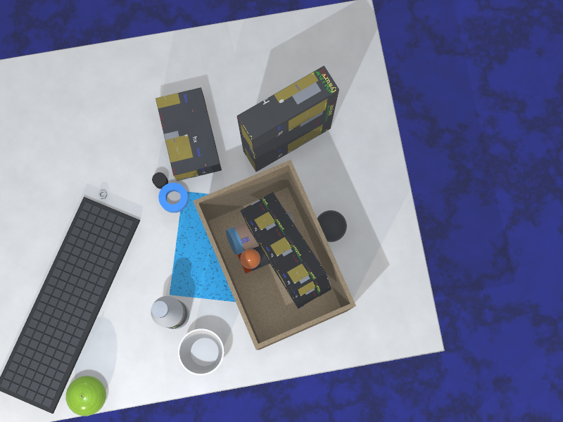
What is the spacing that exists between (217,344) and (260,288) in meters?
0.147

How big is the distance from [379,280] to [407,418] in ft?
2.531

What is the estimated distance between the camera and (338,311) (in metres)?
1.536

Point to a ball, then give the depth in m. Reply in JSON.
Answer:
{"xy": [250, 258], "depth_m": 1.664}

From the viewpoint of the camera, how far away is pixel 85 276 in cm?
175.1

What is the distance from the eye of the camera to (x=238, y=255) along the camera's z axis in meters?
1.719

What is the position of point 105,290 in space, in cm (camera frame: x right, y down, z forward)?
(-36.6, 16.7, 174.9)

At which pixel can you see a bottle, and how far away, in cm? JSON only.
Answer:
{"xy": [169, 312], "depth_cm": 156.2}

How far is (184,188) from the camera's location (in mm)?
1779

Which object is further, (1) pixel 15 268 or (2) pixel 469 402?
(2) pixel 469 402

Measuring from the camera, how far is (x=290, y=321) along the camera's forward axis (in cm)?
174.9

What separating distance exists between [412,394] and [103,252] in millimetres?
1073

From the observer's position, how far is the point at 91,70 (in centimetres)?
184.4

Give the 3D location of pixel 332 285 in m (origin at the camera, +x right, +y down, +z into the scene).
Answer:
(0.105, 0.153, 1.731)

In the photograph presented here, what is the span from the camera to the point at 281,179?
1.687 metres

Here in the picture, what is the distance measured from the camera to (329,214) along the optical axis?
5.679 feet

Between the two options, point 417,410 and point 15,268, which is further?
point 417,410

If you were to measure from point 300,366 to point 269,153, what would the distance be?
1.457 ft
